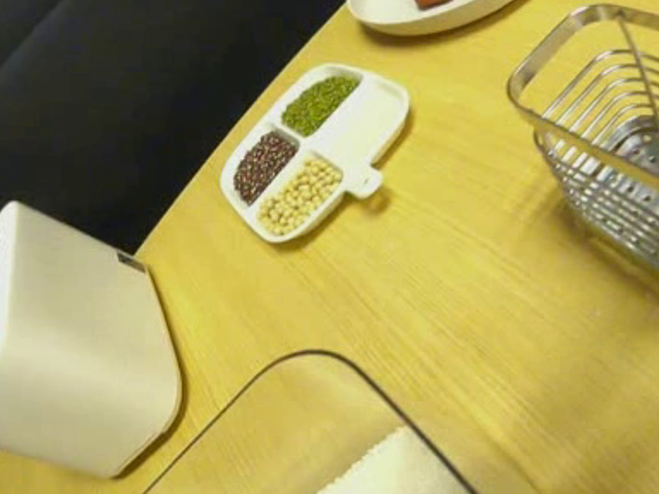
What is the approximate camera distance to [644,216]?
188mm

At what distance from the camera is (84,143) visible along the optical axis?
57.6 cm

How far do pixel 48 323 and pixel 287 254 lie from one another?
0.18m

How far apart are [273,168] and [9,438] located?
0.31 meters

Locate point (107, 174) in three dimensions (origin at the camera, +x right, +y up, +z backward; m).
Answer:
(-0.254, 0.102, -0.602)

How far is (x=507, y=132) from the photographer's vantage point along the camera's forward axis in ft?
1.10

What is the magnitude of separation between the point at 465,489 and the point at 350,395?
0.322ft

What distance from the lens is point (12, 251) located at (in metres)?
0.35

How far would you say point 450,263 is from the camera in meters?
0.32

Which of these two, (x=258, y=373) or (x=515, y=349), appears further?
(x=258, y=373)

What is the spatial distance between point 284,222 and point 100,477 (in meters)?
0.30

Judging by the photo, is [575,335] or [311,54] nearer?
[575,335]

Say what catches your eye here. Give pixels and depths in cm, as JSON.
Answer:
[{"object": "white toaster", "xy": [66, 357], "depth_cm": 31.0}]

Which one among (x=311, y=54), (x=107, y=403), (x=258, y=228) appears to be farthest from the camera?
(x=311, y=54)

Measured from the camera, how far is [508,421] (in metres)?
0.25

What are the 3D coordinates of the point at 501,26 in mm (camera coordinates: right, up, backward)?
(140, 197, -385)

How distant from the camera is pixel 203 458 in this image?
13.73 inches

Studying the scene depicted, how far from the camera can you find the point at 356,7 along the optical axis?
48.4 centimetres
